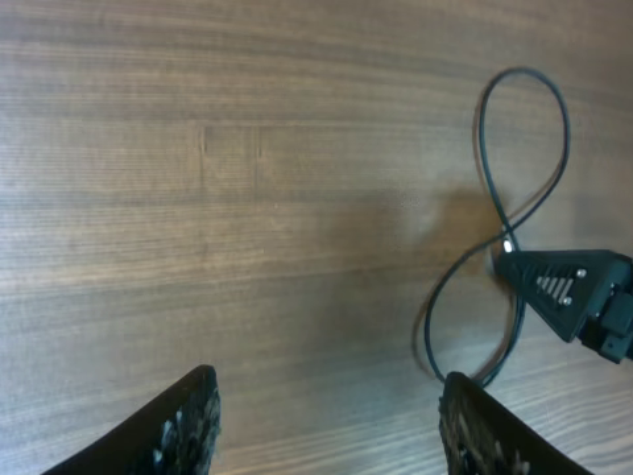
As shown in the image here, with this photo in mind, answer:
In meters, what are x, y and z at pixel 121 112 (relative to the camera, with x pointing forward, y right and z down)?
(0.263, -0.117, -0.075)

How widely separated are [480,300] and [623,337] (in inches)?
4.90

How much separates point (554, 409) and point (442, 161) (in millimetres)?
290

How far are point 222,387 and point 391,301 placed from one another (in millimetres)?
143

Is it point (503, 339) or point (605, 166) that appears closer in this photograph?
point (503, 339)

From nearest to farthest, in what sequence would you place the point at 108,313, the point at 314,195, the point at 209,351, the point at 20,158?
the point at 20,158 → the point at 108,313 → the point at 209,351 → the point at 314,195

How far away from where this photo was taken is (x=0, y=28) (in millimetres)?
238

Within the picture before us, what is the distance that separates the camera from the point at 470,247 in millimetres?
371

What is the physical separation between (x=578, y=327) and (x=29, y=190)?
347 mm

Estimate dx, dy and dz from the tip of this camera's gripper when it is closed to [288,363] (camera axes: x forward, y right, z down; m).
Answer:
(0.219, -0.024, 0.058)

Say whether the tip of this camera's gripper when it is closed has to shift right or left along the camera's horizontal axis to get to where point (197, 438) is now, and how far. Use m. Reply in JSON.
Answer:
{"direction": "left", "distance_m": 0.026}

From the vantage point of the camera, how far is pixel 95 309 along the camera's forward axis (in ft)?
0.868

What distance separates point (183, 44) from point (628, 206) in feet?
1.545

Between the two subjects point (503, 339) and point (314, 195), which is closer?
point (314, 195)

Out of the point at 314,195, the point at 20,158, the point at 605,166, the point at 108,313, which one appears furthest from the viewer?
the point at 605,166

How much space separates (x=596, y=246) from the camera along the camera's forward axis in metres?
0.436

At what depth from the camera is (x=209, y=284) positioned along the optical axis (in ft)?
0.948

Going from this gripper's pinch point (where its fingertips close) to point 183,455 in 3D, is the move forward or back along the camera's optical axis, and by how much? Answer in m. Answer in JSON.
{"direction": "back", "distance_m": 0.017}

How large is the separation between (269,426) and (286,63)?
0.259 m

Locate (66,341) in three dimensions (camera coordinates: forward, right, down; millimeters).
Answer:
(260, -148, 62)

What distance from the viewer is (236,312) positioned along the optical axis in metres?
0.297

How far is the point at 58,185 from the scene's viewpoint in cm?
25.3

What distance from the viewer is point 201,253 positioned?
0.938 feet

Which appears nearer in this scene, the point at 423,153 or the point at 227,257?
the point at 227,257

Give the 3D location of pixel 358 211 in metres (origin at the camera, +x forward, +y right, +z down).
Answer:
(0.327, 0.032, -0.020)

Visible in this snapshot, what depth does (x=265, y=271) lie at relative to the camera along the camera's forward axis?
303mm

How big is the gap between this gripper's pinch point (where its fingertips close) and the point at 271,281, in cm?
21.3
